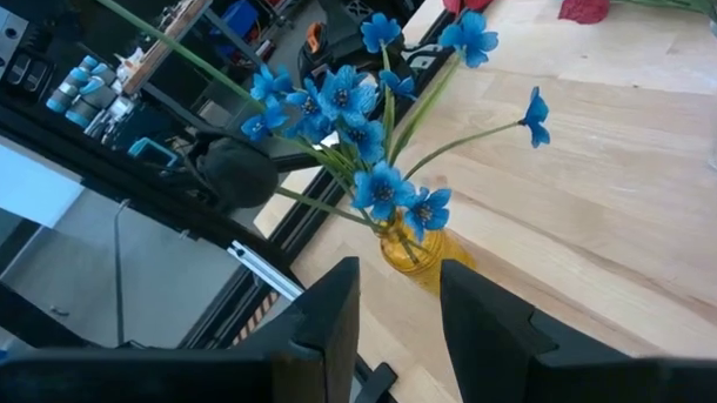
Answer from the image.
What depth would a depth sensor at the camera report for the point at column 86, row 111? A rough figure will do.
201 cm, roughly.
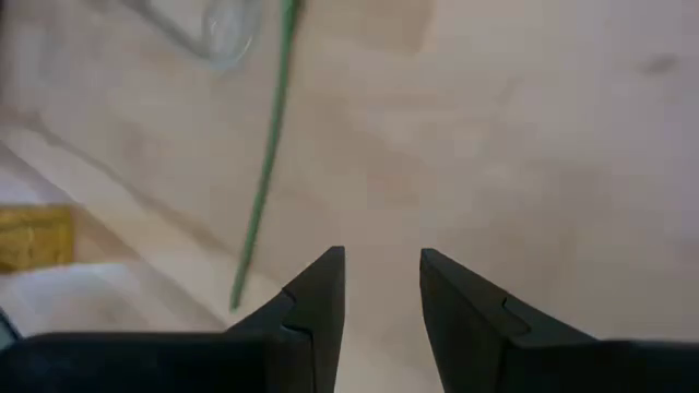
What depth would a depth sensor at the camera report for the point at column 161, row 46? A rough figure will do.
27 cm, roughly.
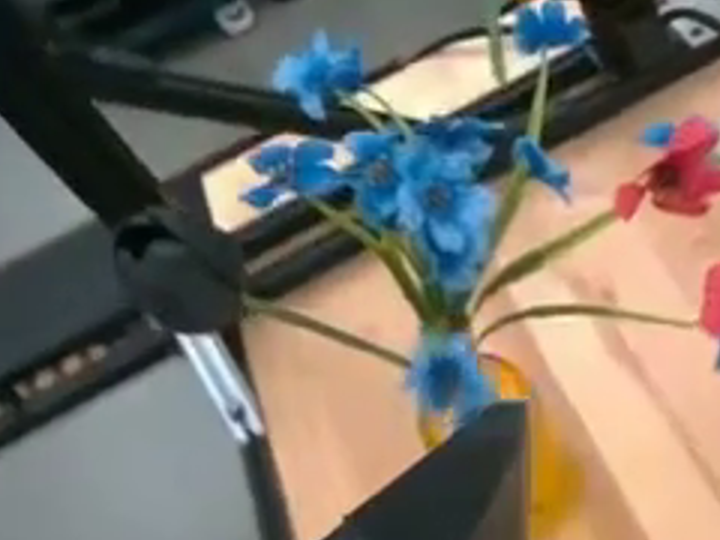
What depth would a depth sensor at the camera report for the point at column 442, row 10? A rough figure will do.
233 cm, roughly.
